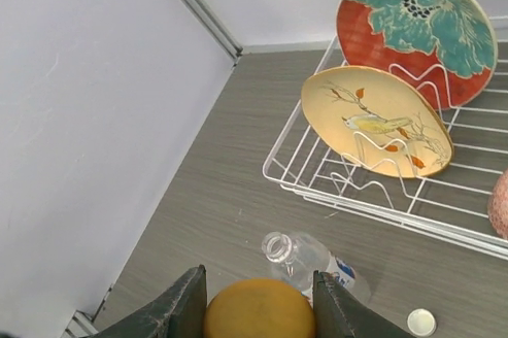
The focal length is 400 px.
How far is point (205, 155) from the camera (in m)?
0.87
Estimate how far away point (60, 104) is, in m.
0.76
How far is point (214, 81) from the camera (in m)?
1.00
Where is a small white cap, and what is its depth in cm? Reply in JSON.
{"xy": [422, 323], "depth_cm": 47.3}
